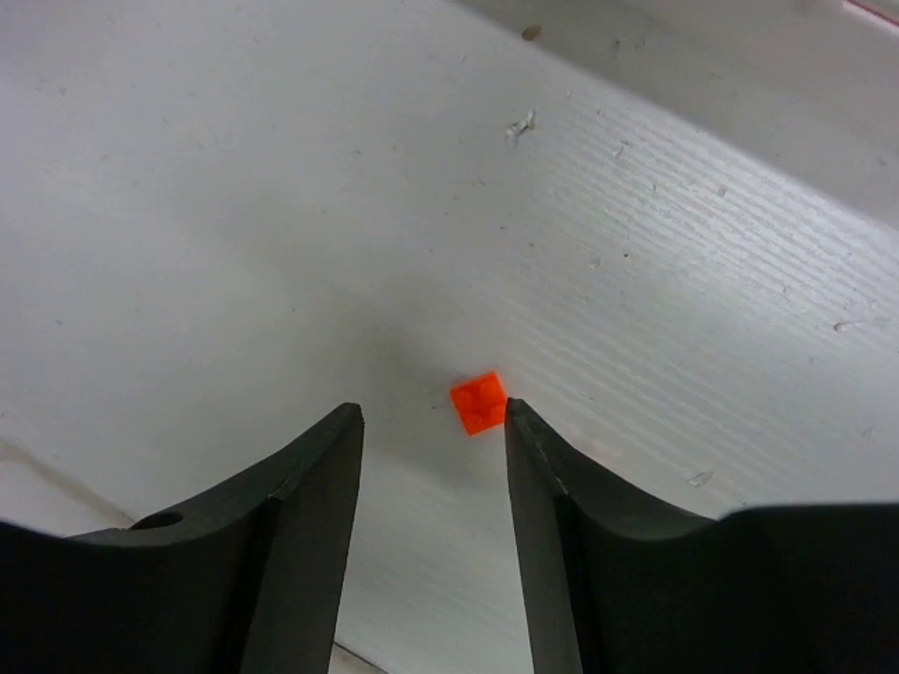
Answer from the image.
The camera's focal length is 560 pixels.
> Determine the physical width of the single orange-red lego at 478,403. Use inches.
Just about 0.7 inches.
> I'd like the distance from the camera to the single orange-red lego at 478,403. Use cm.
It's 17.7 centimeters away.
